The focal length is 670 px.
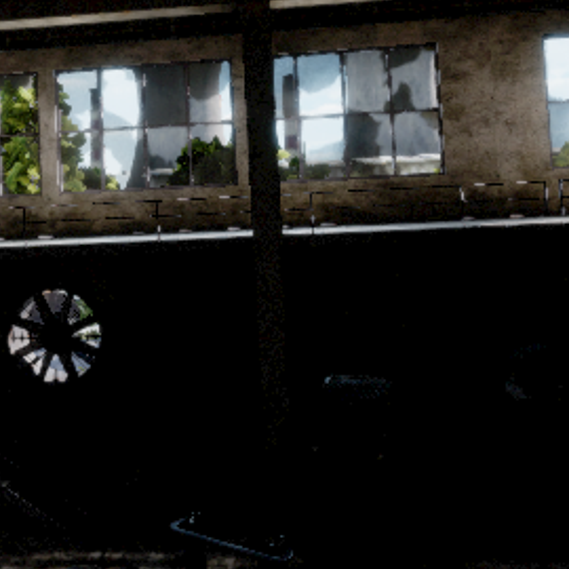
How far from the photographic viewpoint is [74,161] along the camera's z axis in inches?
1190

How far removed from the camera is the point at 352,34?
13.2m

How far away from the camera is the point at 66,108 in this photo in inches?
1188

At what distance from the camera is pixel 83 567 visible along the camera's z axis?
176 inches

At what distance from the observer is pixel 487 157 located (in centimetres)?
1362

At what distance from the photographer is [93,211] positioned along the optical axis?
13.5 meters

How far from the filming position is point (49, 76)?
13127 mm

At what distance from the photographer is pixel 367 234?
447 inches

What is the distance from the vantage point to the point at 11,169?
98.0 ft
